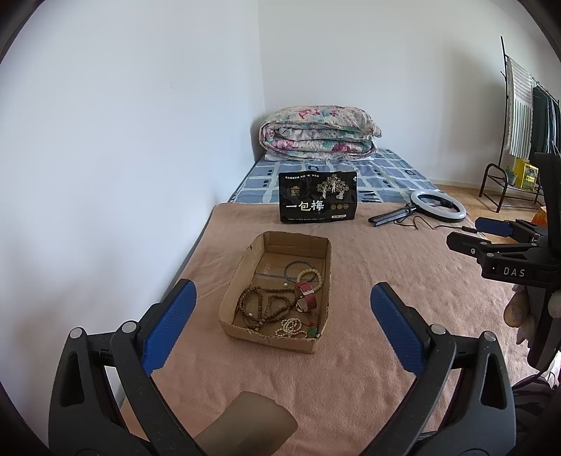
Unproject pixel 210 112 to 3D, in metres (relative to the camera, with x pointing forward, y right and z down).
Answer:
(0.664, -0.247, -0.384)

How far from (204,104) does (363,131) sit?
3.003ft

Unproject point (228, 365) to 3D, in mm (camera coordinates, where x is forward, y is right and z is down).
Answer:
(296, -89, 241)

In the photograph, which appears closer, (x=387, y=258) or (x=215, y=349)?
(x=215, y=349)

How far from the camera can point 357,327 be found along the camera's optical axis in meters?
0.345

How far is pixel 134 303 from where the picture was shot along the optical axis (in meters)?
0.335

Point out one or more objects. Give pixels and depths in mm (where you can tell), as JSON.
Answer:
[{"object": "black pouch", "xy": [317, 201], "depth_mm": 630}, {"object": "thin dark bangle", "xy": [296, 268]}, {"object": "ring light", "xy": [438, 207]}, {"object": "white bead bracelet", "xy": [289, 328]}, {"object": "red band", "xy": [305, 291]}, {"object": "pale bead ring", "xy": [312, 275]}]

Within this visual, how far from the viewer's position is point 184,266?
1.757 ft

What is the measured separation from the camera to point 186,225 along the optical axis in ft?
1.845

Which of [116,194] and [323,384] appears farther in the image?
[116,194]

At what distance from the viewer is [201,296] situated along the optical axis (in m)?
0.422

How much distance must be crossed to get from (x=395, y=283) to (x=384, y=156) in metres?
1.215

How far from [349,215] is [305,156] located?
2.371ft

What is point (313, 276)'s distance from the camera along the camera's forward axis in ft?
1.490

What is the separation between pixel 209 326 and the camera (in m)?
0.362

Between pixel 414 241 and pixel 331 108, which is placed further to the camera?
pixel 331 108

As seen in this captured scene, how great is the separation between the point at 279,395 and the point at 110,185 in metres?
0.444

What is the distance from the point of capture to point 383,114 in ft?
4.848
